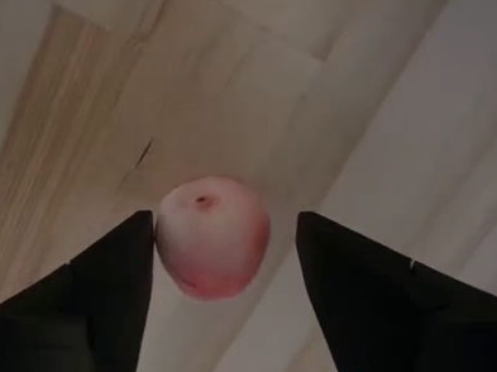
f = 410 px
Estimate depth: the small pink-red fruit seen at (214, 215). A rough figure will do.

It's roughly 4 inches from the lens.

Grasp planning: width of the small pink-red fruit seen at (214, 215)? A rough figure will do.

About 1 inch across.

